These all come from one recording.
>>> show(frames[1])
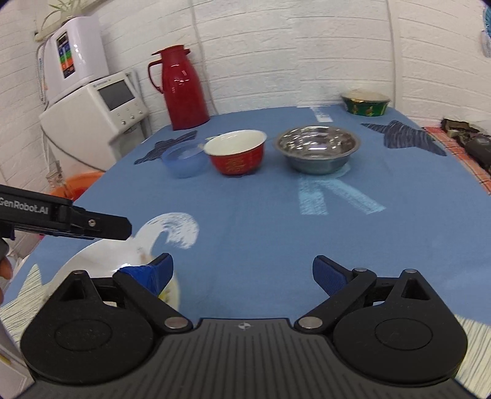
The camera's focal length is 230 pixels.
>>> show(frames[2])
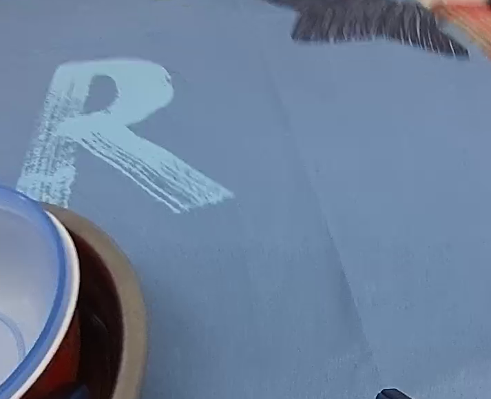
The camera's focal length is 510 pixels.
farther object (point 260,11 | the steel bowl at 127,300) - point 260,11
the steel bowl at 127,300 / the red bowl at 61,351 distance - 27mm
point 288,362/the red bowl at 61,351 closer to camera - the red bowl at 61,351
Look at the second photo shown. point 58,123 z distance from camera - 328mm
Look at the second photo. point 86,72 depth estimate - 390mm
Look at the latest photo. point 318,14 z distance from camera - 478mm
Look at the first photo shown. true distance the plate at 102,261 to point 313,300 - 237mm
